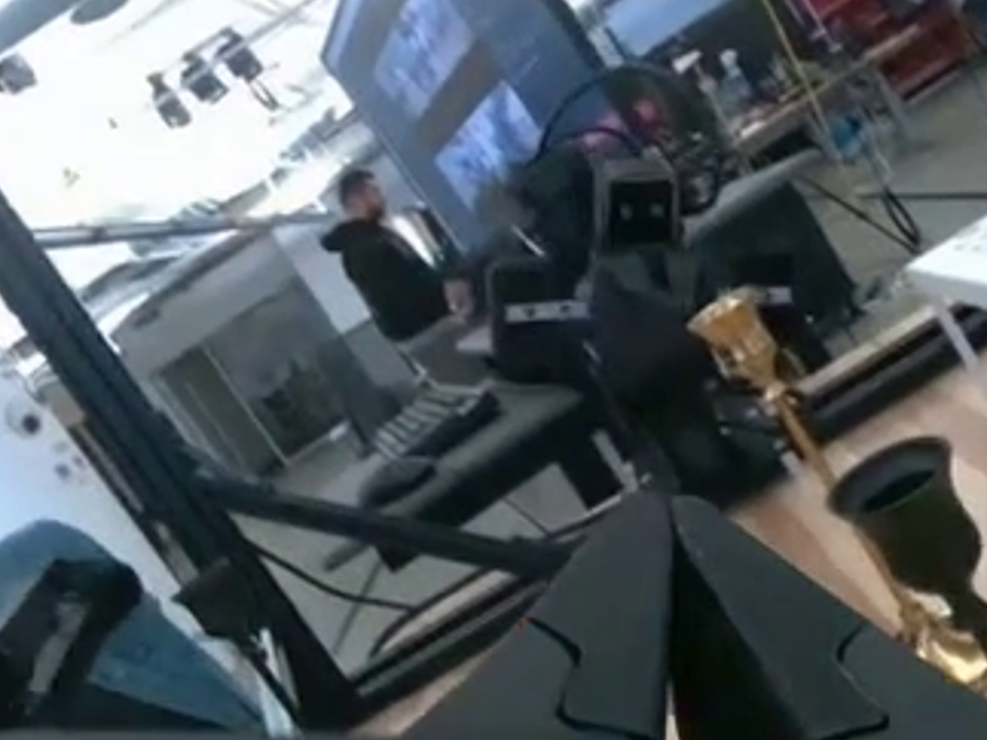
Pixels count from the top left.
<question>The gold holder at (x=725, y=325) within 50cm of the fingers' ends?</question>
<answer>Yes.</answer>
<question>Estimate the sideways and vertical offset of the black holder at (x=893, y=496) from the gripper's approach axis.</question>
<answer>Right by 6.7cm, then down by 5.9cm.</answer>
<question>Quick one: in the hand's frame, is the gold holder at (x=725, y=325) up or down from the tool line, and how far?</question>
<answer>Down by 7.5cm.</answer>
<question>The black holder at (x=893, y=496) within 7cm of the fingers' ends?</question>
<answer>No.</answer>
